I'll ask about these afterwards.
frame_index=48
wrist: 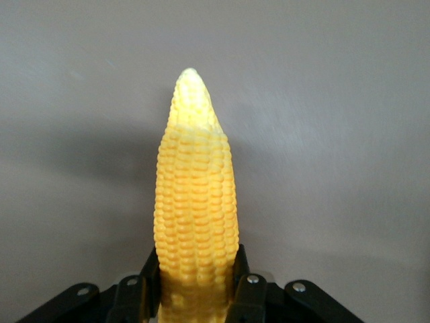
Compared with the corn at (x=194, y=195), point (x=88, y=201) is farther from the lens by 0.047 m.
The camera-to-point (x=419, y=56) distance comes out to 0.171 m.
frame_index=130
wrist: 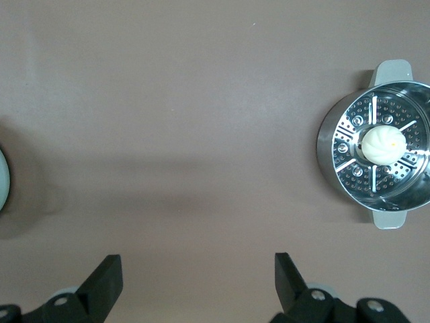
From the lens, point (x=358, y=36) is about 0.507 m away.
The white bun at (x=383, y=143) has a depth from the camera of 0.491 m.
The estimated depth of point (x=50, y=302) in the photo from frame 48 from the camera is 0.101 m.
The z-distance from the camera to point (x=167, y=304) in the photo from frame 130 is 0.588 m.
